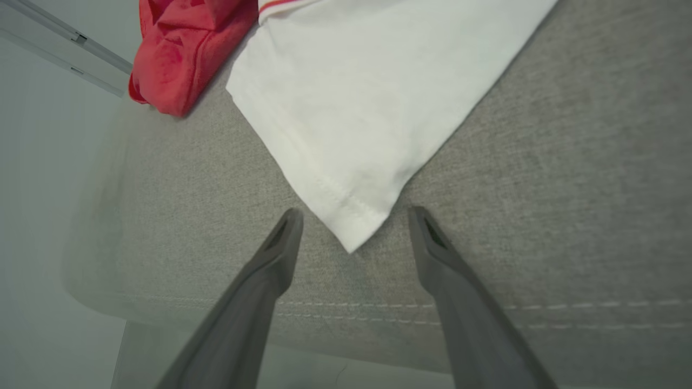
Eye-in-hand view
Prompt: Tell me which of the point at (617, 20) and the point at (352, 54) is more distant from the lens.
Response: point at (352, 54)

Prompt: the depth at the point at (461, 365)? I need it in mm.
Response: 61

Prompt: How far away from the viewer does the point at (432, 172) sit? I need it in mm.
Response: 94

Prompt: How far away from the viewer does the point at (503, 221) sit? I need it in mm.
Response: 81

